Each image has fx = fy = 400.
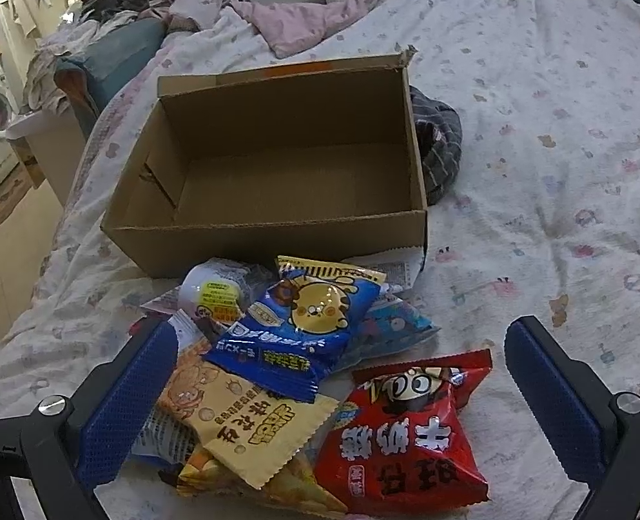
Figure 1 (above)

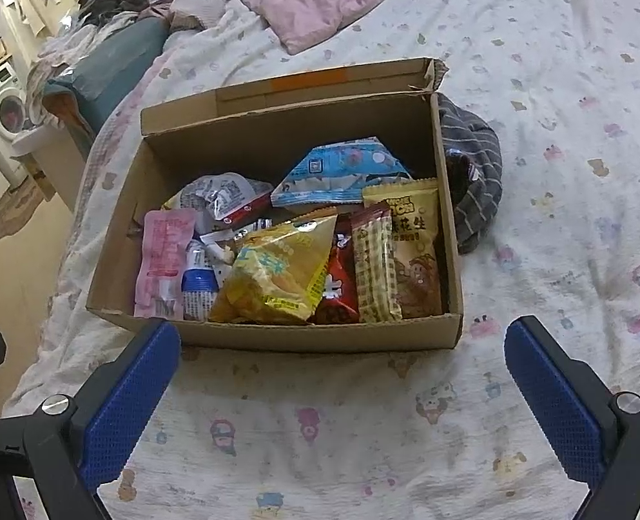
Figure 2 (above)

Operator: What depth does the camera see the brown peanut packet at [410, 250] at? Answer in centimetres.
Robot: 28.0 cm
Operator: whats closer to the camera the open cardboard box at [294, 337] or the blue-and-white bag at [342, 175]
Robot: the open cardboard box
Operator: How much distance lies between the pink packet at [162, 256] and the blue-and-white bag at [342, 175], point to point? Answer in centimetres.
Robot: 17.3 cm
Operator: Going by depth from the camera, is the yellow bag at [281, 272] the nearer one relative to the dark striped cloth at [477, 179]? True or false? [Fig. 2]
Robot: true
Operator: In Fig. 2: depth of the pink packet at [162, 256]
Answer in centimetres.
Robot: 33.4 cm
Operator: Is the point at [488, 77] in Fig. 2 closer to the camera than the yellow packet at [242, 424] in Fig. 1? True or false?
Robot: false
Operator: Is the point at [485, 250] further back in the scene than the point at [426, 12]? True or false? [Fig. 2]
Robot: false
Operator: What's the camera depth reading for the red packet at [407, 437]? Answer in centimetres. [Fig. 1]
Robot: 18.5 cm
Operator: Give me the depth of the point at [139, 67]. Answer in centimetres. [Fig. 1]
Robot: 73.3 cm
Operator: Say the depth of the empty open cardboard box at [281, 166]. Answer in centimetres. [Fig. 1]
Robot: 45.4 cm
